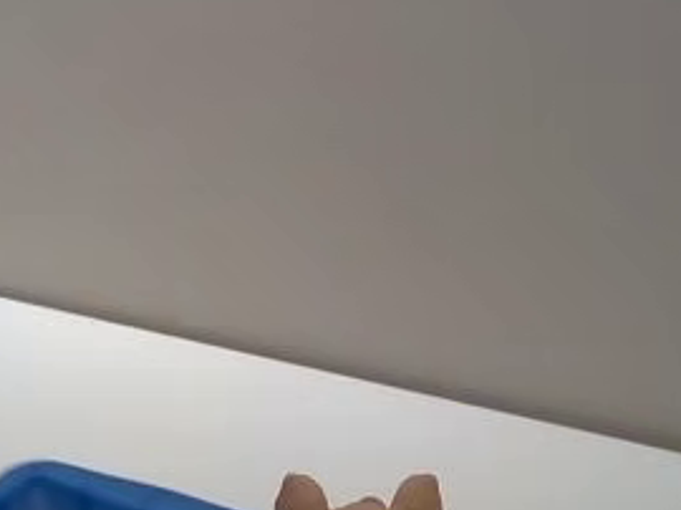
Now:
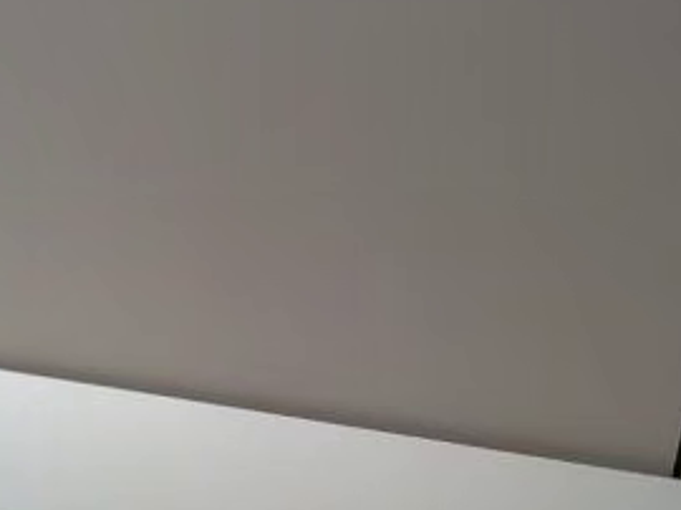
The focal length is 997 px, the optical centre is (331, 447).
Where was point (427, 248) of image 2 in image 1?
[632, 238]
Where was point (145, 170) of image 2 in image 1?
[340, 144]
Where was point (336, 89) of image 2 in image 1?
[549, 66]
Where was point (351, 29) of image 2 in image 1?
[571, 3]
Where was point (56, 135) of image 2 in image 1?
[254, 106]
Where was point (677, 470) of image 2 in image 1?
out of view
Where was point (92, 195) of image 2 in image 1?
[284, 168]
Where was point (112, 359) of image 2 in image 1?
[291, 335]
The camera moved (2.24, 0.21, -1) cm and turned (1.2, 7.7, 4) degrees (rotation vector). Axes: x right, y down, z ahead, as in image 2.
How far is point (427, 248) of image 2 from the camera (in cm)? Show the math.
Match in image 1: (632, 238)
Lens distortion: small
With the camera's turn undone = (632, 238) rotated by (-1.2, -7.7, -4) degrees = (476, 250)
Shift in x = 476 - 427 = 49 px
Pixels from centre = 476 - 331 = 145 px
Depth = (focal length × move right - pixels from centre × move ahead) / shift = (997 × 2.24 - 145 × (-1)) / 49 = (2233.28 - (-145)) / 49 = 2378.28 / 49 = 48.5 cm
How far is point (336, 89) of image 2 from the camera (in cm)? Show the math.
Match in image 1: (549, 66)
Lens distortion: small
With the camera's turn undone = (549, 66) rotated by (-1.2, -7.7, -4) degrees = (385, 87)
Shift in x = 385 - 336 = 49 px
Pixels from centre = 385 - 331 = 54 px
Depth = (focal length × move right - pixels from centre × move ahead) / shift = (997 × 2.24 - 54 × (-1)) / 49 = (2233.28 - (-54)) / 49 = 2287.28 / 49 = 46.7 cm
